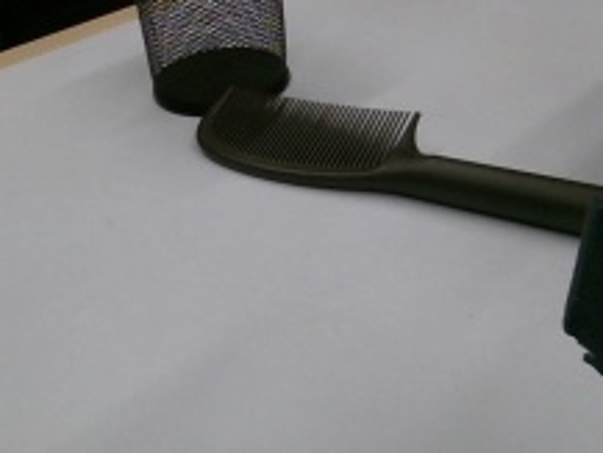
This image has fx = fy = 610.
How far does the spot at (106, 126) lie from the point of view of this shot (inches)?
13.2 inches
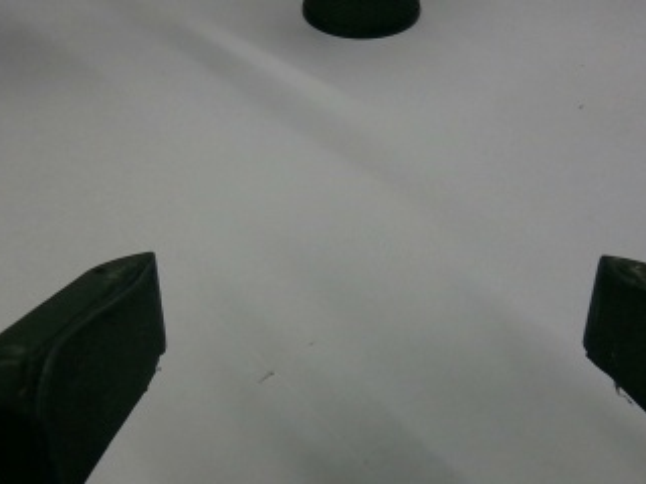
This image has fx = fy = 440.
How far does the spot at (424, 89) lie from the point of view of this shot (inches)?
9.7 inches
